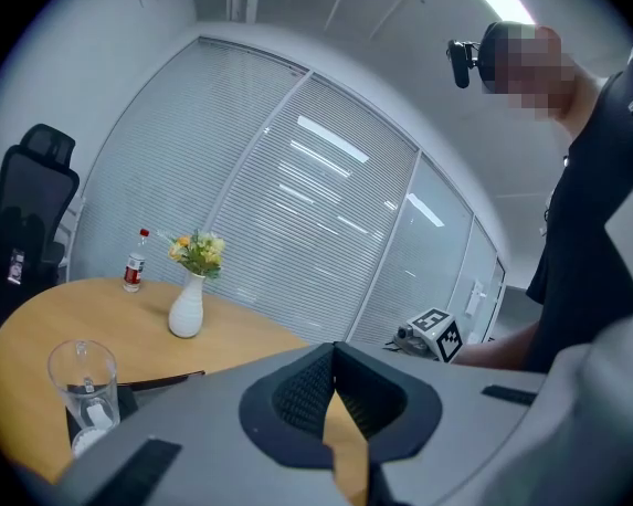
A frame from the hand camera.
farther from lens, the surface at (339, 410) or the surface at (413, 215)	the surface at (413, 215)
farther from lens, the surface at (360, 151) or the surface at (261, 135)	the surface at (360, 151)
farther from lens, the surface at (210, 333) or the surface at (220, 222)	the surface at (220, 222)
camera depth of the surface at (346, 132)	102.1 cm
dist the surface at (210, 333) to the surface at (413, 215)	148.6 cm
